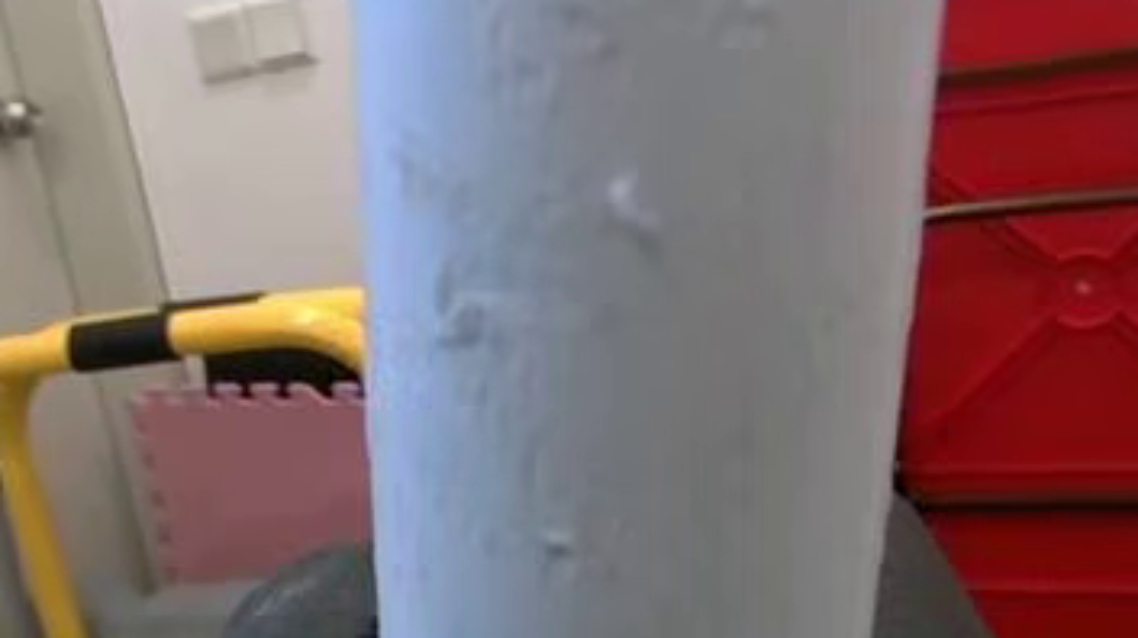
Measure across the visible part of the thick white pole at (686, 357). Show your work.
True span ≈ 2.5 cm
Edge pixels: (375, 357), (901, 357)
Apparent span = 901 - 375 = 526 px
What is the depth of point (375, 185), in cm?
6.2
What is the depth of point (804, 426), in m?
0.060
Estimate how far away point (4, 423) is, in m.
1.201
